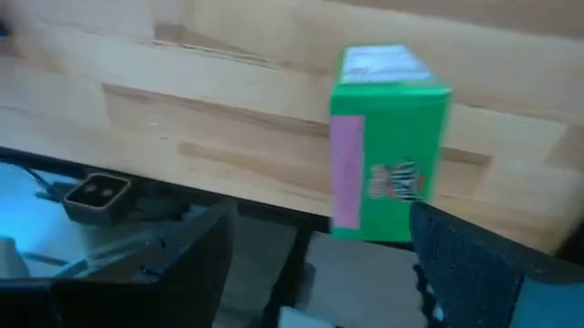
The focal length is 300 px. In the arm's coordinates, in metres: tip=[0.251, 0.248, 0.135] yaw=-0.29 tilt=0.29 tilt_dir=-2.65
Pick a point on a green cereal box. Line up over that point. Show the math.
Green cereal box: at (388, 146)
Where the gripper would land: (331, 188)
Offset right in the picture ≈ 0.020 m
Offset up in the picture ≈ 0.021 m
Picture right, in the arm's axes = (cos(yaw), sin(yaw)) = (cos(-0.29), sin(-0.29)) = (0.958, -0.286)
Picture up, in the arm's axes = (-sin(yaw), cos(yaw)) = (0.286, 0.958)
Move = offset right * picture right + offset up * picture up = 0.020 * (0.958, -0.286) + 0.021 * (0.286, 0.958) = (0.025, 0.014) m
Target = tip + move = (0.251, 0.248) + (0.025, 0.014) = (0.276, 0.262) m
Distance to move = sqrt(0.025^2 + 0.014^2) = 0.029 m
Already lined up (within 0.02 m)? 0.029 >= 0.02, so no
